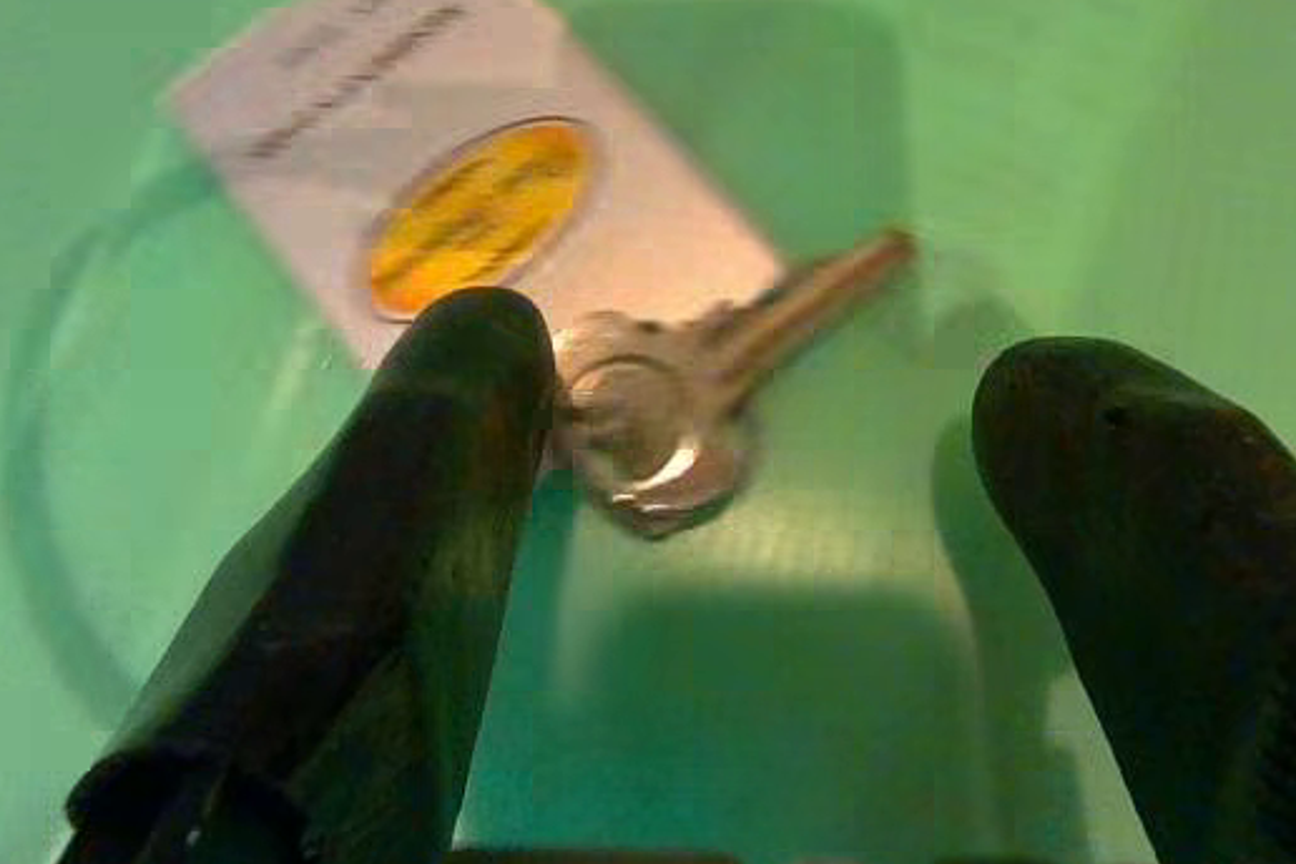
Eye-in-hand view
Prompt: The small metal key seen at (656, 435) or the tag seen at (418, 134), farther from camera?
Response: Farther: the tag

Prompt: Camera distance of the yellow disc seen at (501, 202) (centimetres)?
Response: I'd say 12.8 cm.

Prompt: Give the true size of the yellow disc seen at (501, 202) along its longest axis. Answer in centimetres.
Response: It comes to about 3.2 cm.

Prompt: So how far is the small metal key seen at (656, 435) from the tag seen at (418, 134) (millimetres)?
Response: It comes to 54 mm.

